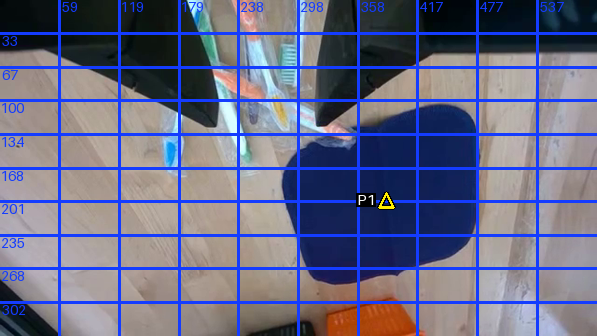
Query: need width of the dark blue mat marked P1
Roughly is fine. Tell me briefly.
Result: 7 in or so.
